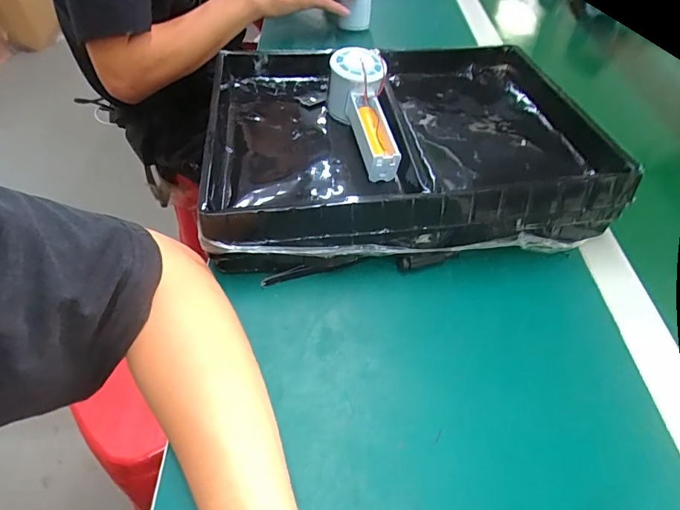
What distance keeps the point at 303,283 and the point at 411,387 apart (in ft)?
0.410

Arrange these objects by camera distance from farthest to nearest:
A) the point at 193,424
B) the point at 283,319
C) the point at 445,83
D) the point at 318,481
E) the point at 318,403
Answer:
the point at 445,83 > the point at 283,319 > the point at 318,403 > the point at 318,481 > the point at 193,424

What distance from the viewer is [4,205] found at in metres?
0.216

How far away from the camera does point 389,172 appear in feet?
1.314

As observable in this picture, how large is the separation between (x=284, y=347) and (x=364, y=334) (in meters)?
0.067

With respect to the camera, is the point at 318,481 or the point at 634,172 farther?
the point at 634,172

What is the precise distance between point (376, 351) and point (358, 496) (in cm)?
10.8

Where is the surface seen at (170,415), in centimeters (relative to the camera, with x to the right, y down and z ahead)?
(-10.1, 9.6, 25.6)

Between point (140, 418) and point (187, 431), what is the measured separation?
38.9 centimetres

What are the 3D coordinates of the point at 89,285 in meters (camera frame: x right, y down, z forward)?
(-0.142, 0.017, 0.243)

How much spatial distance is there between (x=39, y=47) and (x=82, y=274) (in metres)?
2.697

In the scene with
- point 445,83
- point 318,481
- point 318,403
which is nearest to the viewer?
point 318,481

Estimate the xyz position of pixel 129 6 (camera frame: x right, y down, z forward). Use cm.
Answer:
(-26.8, -31.7, 54.6)

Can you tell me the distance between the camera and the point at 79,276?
239 mm

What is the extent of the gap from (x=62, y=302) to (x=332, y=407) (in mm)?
185

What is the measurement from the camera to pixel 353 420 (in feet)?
1.007

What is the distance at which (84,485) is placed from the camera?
3.128 feet

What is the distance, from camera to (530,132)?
0.462 meters

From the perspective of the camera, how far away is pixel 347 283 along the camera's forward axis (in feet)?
1.237

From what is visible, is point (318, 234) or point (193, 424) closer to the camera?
point (193, 424)

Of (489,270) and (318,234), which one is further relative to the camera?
(489,270)

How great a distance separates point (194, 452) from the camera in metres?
0.241

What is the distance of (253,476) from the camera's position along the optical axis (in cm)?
22.7
